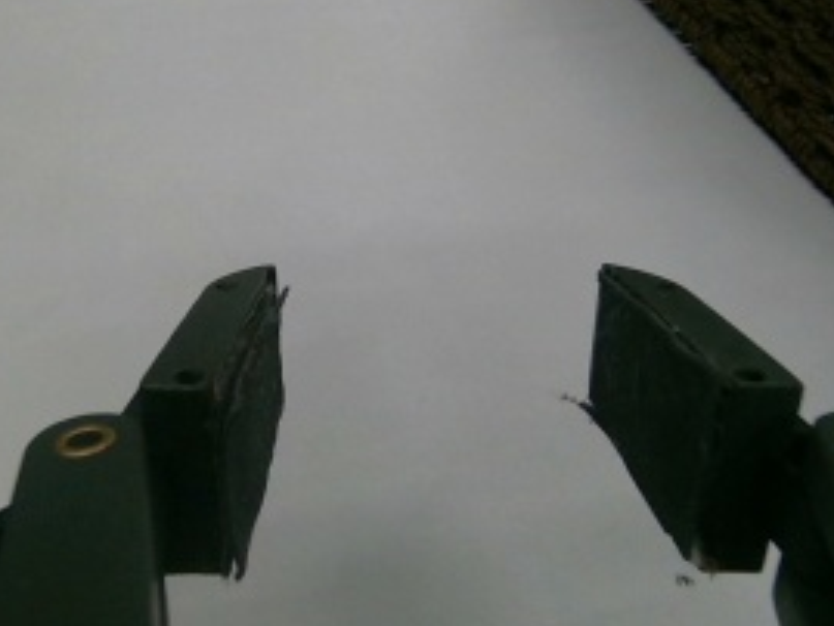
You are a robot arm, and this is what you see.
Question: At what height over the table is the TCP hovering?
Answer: Approx. 5.0 cm.

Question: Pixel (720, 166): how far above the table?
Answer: Approx. 0.0 cm.

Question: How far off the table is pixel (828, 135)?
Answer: Approx. 1.6 cm.

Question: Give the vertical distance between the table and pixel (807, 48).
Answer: Approx. 3.1 cm.

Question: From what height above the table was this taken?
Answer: Approx. 14.2 cm.

